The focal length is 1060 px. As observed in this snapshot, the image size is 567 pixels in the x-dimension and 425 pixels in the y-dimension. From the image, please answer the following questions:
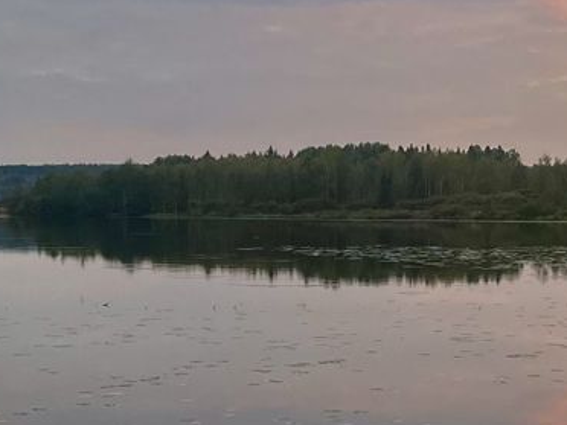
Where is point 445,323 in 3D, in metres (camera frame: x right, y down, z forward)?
(3.57, 2.45, 23.03)

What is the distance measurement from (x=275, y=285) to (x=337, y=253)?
18.3 metres

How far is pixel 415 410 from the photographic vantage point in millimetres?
13774

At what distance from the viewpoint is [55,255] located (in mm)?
53196

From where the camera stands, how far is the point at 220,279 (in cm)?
3595

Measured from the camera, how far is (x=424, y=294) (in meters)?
29.7

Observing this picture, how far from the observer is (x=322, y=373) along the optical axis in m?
16.7

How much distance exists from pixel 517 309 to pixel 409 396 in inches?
451

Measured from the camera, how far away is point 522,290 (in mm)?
30814

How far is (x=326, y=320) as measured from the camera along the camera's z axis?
2384 cm

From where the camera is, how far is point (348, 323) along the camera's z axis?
76.1 feet

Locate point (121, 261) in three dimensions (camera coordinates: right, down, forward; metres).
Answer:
(-7.13, 2.21, 47.64)

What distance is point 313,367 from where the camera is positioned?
17.3 meters

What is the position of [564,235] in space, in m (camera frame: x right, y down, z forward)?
(19.72, 1.58, 73.26)
